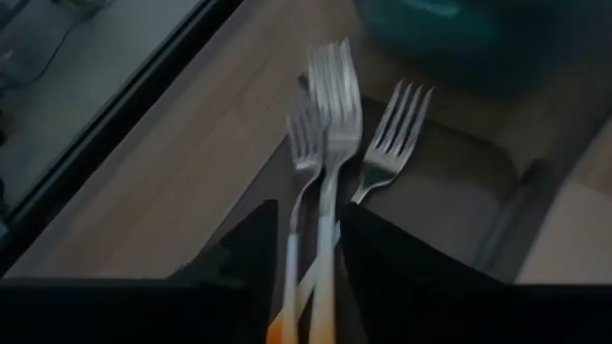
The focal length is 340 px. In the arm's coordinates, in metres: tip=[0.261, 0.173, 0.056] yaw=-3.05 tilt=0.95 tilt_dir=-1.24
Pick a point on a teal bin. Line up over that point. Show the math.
Teal bin: pixel (475, 25)
Where the gripper would land: (348, 269)
Error right in the picture ≈ 0.072 m
Error up in the picture ≈ 0.080 m
Picture right, in the arm's axes = (cos(yaw), sin(yaw)) = (cos(-3.05), sin(-3.05)) = (-0.996, -0.091)
Picture up, in the arm's axes = (-sin(yaw), cos(yaw)) = (0.091, -0.996)
Move = error right × picture right + error up × picture up = 0.072 × (-0.996, -0.091) + 0.080 × (0.091, -0.996) = (-0.064, -0.086) m
Target = tip + move = (0.261, 0.173) + (-0.064, -0.086) = (0.197, 0.087) m
Distance to move = √((-0.064)² + (-0.086)²) = 0.107 m
Lined up before the move (within 0.02 m)? 0.107 ≥ 0.02, so no
